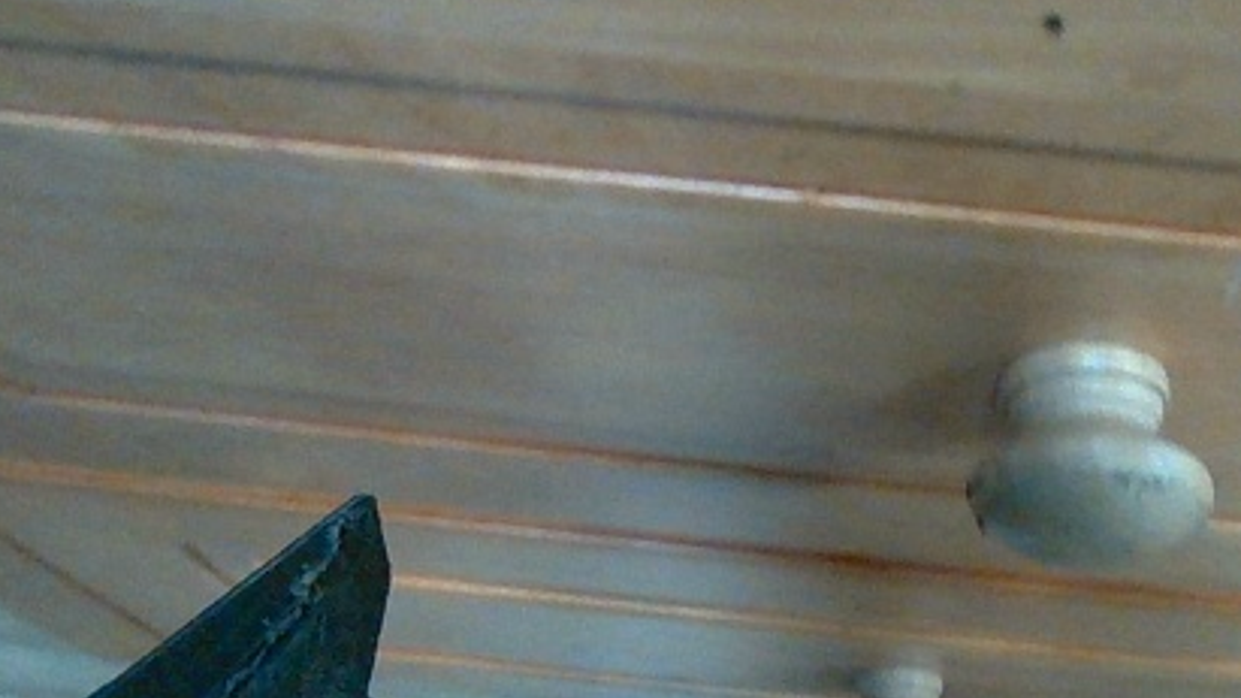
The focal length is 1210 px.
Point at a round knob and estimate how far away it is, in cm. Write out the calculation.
Location: (1088, 487)
Edge pixels: (1040, 350), (1116, 564)
Apparent size = √((1116 - 1040)² + (564 - 350)²) = 227 px
Physical size ≈ 2.3 cm
Distance = focal length · physical size / apparent size = 1210 · 2.3 / 227 = 12.3 cm
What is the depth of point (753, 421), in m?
0.143
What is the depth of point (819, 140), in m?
0.096
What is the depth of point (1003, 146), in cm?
9.5
